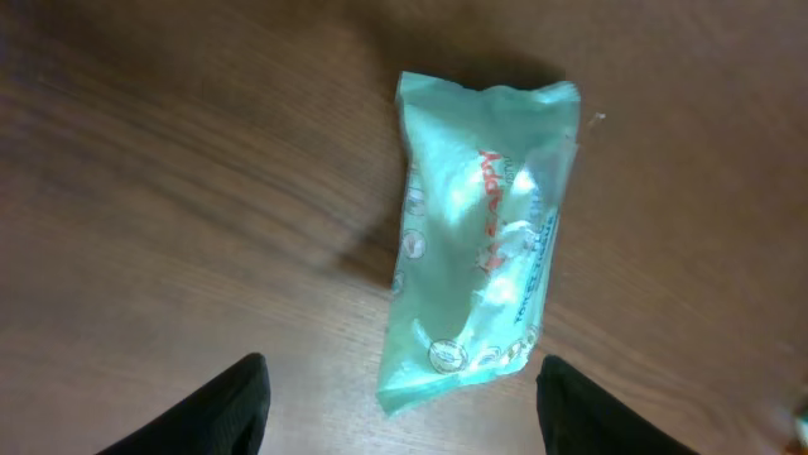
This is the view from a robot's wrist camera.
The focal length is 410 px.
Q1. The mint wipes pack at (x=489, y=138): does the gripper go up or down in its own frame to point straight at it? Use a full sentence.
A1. It's up in the gripper's frame.

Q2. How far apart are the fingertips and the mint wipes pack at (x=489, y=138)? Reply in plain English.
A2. Distance from the fingertips to the mint wipes pack at (x=489, y=138): 79 mm.

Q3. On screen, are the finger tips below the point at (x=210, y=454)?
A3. No.

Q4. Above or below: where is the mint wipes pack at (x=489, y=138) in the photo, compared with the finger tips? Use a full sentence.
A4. The mint wipes pack at (x=489, y=138) appears above the finger tips in the photo.

